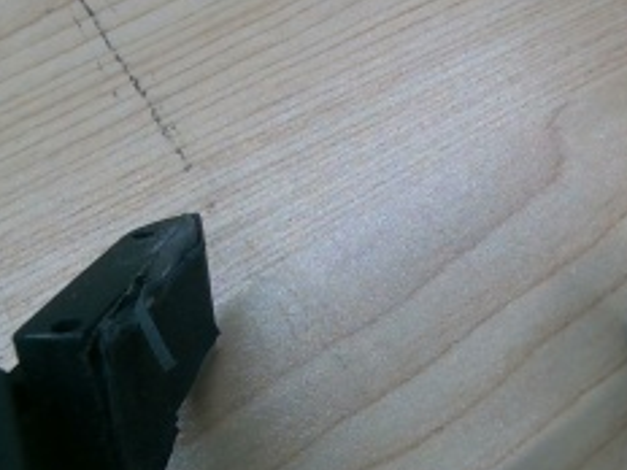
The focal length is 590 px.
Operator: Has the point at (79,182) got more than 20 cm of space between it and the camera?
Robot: No
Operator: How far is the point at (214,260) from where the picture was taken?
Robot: Approximately 11.6 cm
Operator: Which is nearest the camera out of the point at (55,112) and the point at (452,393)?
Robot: The point at (452,393)
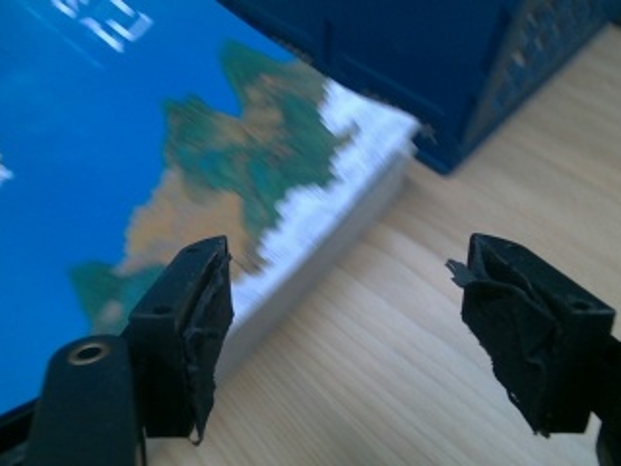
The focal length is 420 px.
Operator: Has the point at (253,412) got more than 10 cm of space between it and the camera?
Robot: Yes
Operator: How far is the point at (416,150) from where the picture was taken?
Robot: Approximately 21.2 cm
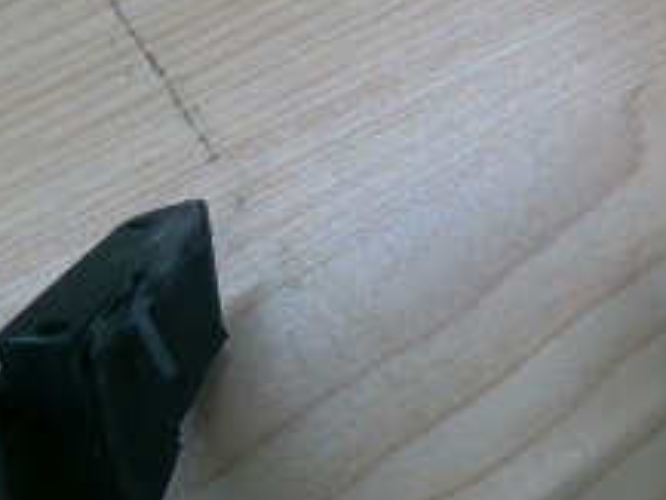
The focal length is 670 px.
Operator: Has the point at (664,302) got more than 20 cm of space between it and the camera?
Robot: No
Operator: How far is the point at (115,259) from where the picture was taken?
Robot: Approximately 8.0 cm
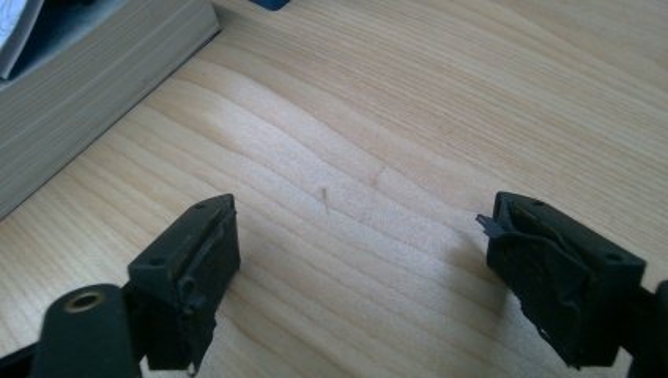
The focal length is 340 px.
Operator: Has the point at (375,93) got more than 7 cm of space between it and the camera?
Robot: Yes
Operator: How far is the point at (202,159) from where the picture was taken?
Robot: Approximately 12.1 cm
